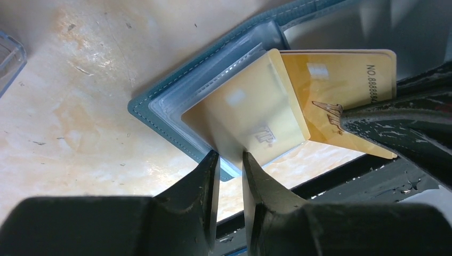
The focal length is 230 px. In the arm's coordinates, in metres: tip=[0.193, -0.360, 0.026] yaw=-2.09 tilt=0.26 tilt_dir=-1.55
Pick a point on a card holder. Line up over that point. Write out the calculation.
Card holder: pixel (159, 106)
Where the gripper would land: (229, 157)
Offset right in the picture ≈ -0.036 m
Offset up in the picture ≈ 0.044 m
Picture right, in the arm's axes = (cos(yaw), sin(yaw)) = (cos(-2.09), sin(-2.09)) = (-0.496, -0.868)
Picture up, in the arm's axes = (-sin(yaw), cos(yaw)) = (0.868, -0.496)
Move = offset right × picture right + offset up × picture up = -0.036 × (-0.496, -0.868) + 0.044 × (0.868, -0.496) = (0.056, 0.009) m
New position = tip + move = (0.193, -0.360) + (0.056, 0.009) = (0.249, -0.351) m
Length of the move = √(0.056² + 0.009²) = 0.057 m
Already lined up (within 0.02 m)? 0.057 ≥ 0.02, so no
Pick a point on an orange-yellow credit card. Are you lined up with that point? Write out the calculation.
Orange-yellow credit card: pixel (342, 80)
Where the gripper would land: (229, 157)
Offset right in the picture ≈ 0.045 m
Offset up in the picture ≈ 0.064 m
Picture right, in the arm's axes = (cos(yaw), sin(yaw)) = (cos(-2.09), sin(-2.09)) = (-0.496, -0.868)
Picture up, in the arm's axes = (-sin(yaw), cos(yaw)) = (0.868, -0.496)
Move = offset right × picture right + offset up × picture up = 0.045 × (-0.496, -0.868) + 0.064 × (0.868, -0.496) = (0.033, -0.071) m
New position = tip + move = (0.193, -0.360) + (0.033, -0.071) = (0.226, -0.431) m
Length of the move = √(0.033² + (-0.071)²) = 0.078 m
Lined up (within 0.02 m)? 0.078 ≥ 0.02, so no
